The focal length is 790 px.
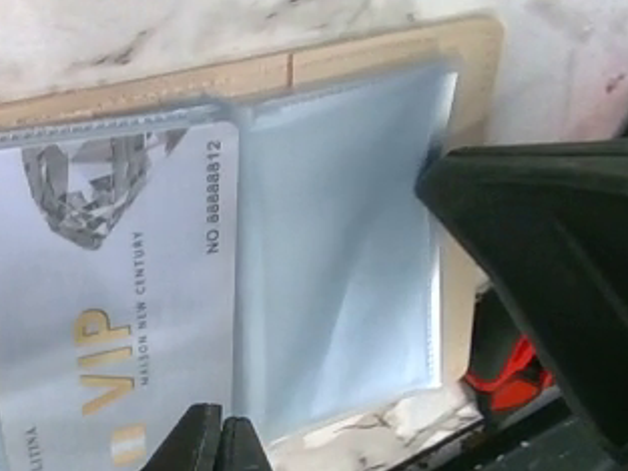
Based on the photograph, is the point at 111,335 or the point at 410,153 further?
the point at 410,153

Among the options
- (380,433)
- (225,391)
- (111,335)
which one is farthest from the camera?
(380,433)

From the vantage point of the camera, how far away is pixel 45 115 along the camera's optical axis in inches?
5.89

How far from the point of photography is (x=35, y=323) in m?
0.162

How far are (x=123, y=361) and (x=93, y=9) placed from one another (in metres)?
0.076

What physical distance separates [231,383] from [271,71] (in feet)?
0.256

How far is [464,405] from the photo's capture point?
26.3cm

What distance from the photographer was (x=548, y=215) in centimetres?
17.7

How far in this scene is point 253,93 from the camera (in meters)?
0.172

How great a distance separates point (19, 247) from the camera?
15.5 centimetres

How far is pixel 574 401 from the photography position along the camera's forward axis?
6.92 inches

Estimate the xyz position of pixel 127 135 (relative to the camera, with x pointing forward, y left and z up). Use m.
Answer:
(0.159, 0.038, 0.020)

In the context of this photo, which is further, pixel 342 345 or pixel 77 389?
pixel 342 345

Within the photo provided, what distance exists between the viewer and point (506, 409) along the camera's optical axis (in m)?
0.250

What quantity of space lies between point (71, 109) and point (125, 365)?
0.060 meters

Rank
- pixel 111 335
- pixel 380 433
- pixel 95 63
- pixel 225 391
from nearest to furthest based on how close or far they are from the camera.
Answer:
pixel 95 63
pixel 111 335
pixel 225 391
pixel 380 433

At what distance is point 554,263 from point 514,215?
1.4cm

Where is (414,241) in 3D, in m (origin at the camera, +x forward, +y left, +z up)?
(0.215, -0.027, -0.002)

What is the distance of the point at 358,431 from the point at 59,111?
138 millimetres

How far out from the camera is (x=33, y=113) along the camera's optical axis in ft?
0.487

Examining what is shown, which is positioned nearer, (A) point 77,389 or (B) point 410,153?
(A) point 77,389

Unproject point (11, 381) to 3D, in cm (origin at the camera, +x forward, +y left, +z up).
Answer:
(16.4, 6.6, -3.2)
